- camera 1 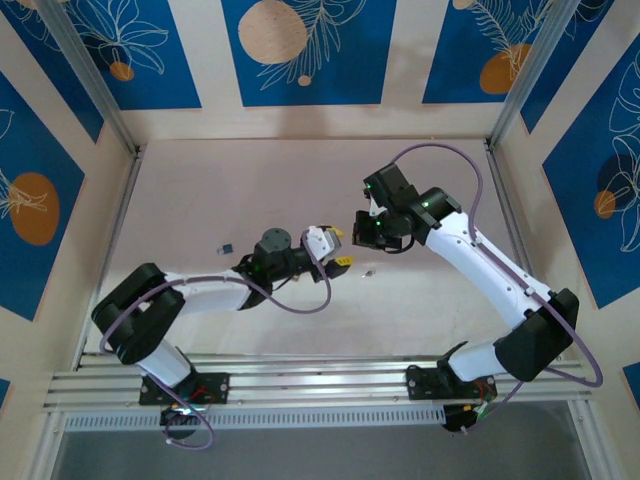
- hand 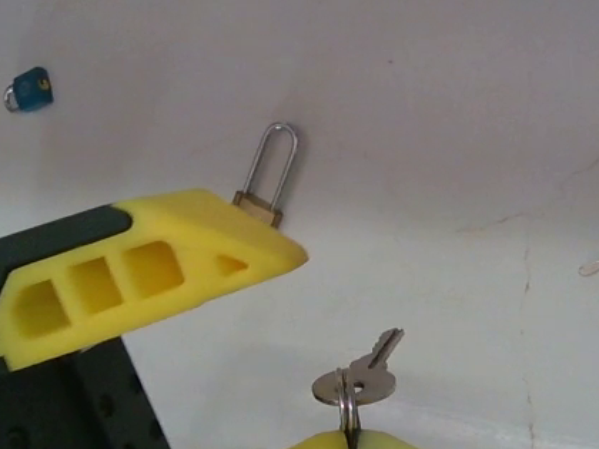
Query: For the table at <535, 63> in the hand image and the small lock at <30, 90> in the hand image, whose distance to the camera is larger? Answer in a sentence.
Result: That's the small lock.
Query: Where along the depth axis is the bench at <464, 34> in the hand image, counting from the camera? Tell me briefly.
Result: Looks like 10.7 inches.
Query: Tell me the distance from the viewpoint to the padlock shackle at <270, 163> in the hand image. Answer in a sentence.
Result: It's 13.0 inches away.
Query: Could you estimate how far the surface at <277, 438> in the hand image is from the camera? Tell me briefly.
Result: Looks like 13.5 inches.
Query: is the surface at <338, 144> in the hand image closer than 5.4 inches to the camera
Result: Nope
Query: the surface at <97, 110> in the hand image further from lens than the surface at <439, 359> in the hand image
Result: Yep
